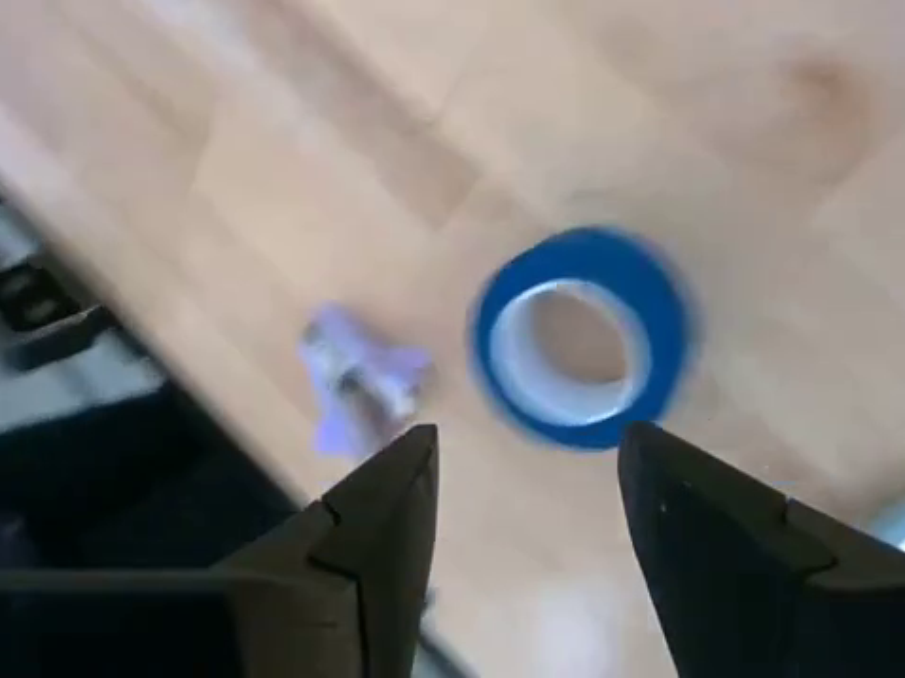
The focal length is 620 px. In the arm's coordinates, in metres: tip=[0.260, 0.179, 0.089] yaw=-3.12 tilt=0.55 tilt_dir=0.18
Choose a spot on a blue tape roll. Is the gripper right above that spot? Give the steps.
Blue tape roll: at (593, 262)
Going straight down, the gripper lands at: (641, 319)
Gap right in the picture ≈ -0.015 m
Gap up in the picture ≈ 0.012 m
Picture right, in the arm's axes = (cos(yaw), sin(yaw)) = (cos(-3.12), sin(-3.12)) = (-1.000, -0.022)
Picture up, in the arm's axes = (-sin(yaw), cos(yaw)) = (0.022, -1.000)
Move = gap right × picture right + gap up × picture up = -0.015 × (-1.000, -0.022) + 0.012 × (0.022, -1.000) = (0.015, -0.012) m
Goal = tip + move = (0.260, 0.179) + (0.015, -0.012) = (0.275, 0.167) m
Distance to move = √(0.015² + (-0.012)²) = 0.019 m
Lined up (within 0.02 m)? 0.019 < 0.02, so yes
